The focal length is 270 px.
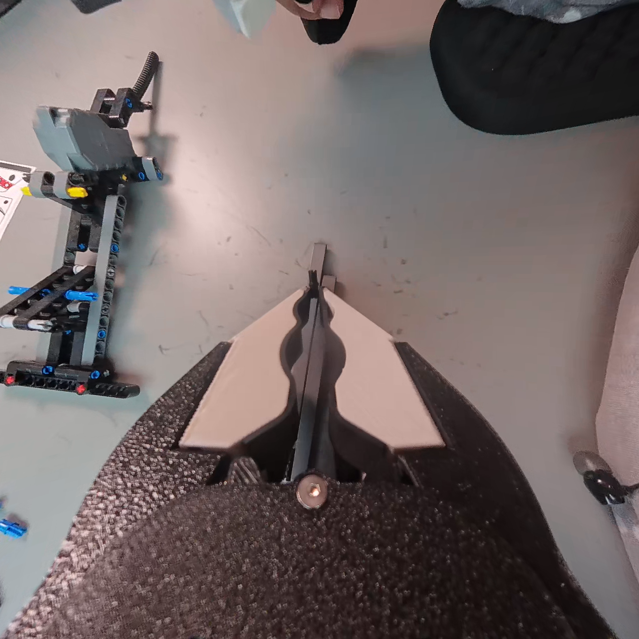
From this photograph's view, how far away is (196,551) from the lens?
4.4 centimetres

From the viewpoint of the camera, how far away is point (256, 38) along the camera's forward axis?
8.67 inches

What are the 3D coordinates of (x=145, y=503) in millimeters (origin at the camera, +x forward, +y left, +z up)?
(53, 35, -37)

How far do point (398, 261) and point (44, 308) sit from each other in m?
0.20

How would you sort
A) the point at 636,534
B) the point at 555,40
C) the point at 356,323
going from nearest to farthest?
the point at 356,323
the point at 636,534
the point at 555,40

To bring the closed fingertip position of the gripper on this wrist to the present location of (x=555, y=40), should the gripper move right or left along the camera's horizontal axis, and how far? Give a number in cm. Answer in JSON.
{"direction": "right", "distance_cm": 14.7}

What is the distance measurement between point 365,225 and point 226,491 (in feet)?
0.54

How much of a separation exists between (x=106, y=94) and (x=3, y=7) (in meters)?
0.22

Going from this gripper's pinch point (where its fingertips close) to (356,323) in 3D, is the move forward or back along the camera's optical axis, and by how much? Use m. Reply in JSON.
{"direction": "back", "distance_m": 0.046}

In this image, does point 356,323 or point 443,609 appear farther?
point 356,323

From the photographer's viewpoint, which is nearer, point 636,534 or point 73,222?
point 636,534

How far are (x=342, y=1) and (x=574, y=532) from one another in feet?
1.02

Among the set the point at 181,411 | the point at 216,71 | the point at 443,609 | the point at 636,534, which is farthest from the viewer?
the point at 216,71

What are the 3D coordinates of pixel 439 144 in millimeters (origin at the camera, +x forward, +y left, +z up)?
(183, -82, 120)

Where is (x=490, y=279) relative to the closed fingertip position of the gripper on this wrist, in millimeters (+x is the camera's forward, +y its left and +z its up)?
(8, -103, 10)

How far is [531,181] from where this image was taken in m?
0.17

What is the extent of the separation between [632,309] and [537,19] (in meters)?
0.19

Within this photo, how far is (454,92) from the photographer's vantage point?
18.0 centimetres

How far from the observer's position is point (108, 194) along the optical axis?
0.18 m

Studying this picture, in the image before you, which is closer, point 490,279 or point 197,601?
point 197,601

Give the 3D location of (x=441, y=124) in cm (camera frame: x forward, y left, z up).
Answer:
(18.6, -8.5, 13.5)

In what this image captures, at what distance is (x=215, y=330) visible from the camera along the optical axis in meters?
0.17

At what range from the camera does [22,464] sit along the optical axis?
16.5cm

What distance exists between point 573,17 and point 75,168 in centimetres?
32.1

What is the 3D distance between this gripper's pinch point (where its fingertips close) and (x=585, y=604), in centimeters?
13.2

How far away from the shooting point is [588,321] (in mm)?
150

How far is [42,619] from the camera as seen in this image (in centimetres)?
4.0
